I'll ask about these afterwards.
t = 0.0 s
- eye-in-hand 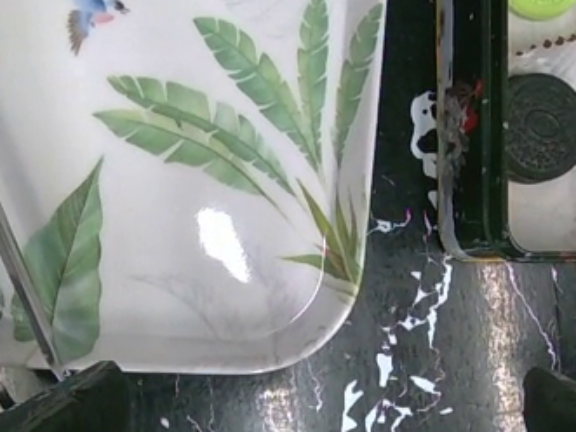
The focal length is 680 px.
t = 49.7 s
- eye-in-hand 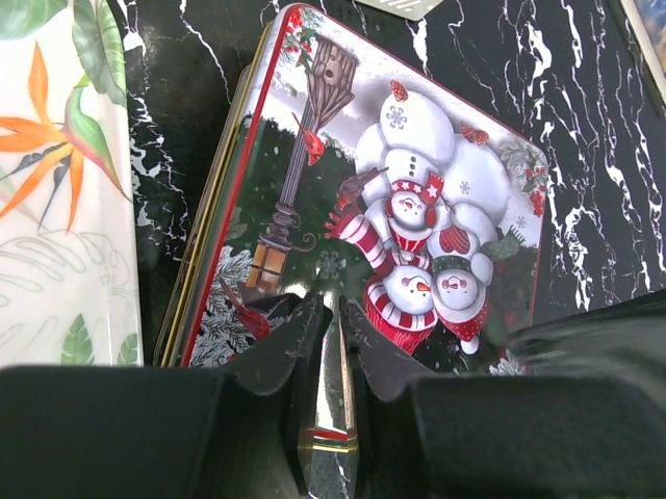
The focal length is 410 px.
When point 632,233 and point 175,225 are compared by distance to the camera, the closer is point 175,225.
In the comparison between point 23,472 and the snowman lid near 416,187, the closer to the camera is point 23,472.
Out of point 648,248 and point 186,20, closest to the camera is point 186,20.
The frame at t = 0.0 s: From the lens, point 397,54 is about 293 mm away.
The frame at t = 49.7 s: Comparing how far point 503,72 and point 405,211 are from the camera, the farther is point 503,72.
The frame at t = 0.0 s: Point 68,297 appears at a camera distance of 255 mm.
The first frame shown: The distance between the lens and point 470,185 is 260 mm.
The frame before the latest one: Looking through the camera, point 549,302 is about 301 mm away.
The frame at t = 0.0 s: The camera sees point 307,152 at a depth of 277 mm.
